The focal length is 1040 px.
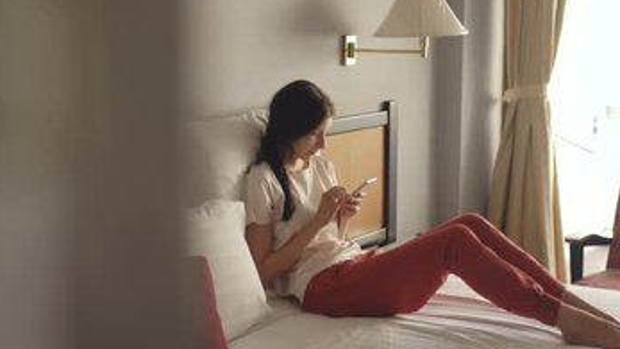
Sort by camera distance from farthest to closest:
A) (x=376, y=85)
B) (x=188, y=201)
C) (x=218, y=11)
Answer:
(x=376, y=85)
(x=218, y=11)
(x=188, y=201)

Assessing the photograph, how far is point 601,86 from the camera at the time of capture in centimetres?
532

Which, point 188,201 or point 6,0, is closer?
point 6,0

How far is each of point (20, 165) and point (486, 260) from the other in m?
2.87

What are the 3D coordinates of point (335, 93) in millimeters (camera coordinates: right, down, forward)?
(96, -305, 3969)

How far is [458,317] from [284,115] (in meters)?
0.83

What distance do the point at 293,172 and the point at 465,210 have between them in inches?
70.1

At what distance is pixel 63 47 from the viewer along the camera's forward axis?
365 millimetres

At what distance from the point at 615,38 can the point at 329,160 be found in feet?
7.00

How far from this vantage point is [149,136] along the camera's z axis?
0.40m

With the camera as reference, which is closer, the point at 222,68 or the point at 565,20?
the point at 222,68

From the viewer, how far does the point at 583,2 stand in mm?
5090

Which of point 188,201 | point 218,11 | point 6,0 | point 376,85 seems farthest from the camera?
point 376,85

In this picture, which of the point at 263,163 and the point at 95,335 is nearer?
the point at 95,335

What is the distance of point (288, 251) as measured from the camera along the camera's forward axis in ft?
10.8

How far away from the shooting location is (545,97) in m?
4.95

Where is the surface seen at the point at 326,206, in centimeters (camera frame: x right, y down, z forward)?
(5, 10, 328)

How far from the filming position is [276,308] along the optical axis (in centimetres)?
333

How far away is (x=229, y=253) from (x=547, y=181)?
2.38 m

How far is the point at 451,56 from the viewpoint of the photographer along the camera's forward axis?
15.7 feet

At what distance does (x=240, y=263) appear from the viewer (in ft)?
10.0

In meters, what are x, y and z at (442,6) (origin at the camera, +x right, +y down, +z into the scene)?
(0.51, -0.65, 3.99)

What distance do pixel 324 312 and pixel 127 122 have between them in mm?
2890
